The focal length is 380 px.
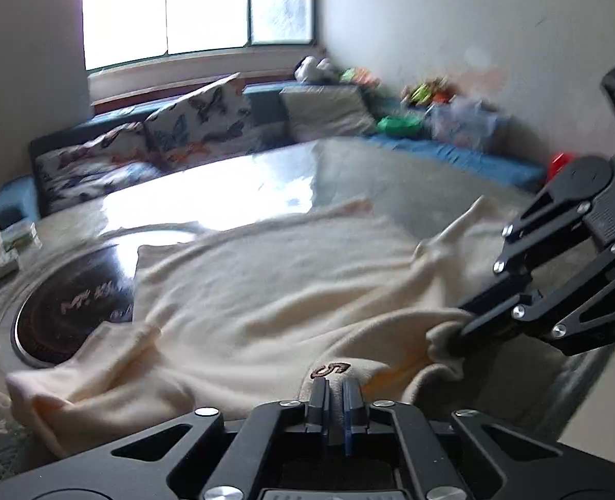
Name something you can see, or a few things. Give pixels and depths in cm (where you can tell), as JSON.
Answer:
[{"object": "round grey marble-look table", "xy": [282, 164], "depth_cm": 72.2}, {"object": "dark round glass inset", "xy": [72, 313]}]

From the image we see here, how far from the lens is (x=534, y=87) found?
174.7cm

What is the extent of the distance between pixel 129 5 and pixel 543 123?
9.589 ft

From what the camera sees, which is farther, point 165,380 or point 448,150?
point 448,150

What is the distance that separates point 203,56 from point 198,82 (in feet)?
1.034

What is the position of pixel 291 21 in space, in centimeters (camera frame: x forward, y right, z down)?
(297.1, -17.5, -205.4)

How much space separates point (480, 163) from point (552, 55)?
31.52 inches

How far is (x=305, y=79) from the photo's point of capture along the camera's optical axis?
250.5 cm

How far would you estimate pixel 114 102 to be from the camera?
83.89 inches

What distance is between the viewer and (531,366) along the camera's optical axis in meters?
0.233

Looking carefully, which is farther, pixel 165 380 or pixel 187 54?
pixel 187 54

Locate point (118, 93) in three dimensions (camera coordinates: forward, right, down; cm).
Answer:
(235.2, -137.1, -116.0)

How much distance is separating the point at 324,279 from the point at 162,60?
2815 mm

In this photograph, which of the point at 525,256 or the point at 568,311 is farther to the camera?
the point at 525,256

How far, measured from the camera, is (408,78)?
2515 millimetres

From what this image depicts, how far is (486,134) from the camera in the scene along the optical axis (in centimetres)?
191.2

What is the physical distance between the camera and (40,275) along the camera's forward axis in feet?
1.298

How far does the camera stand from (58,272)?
40.0 cm
